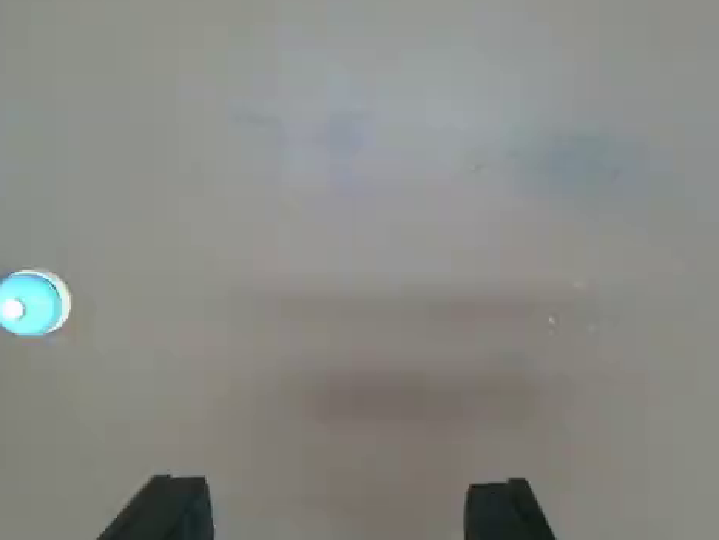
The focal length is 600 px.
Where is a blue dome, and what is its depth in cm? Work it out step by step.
Position in the image: (28, 303)
Endpoints: (28, 272), (28, 335)
Span in the image = 335 − 272 = 63 px
Real span ≈ 5.9 cm
Distance = focal length × real span ÷ span in the image = 600 × 5.9 ÷ 63 = 56.2 cm
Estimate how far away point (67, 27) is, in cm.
52.5
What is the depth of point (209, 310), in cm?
57.0
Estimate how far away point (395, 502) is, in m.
0.60
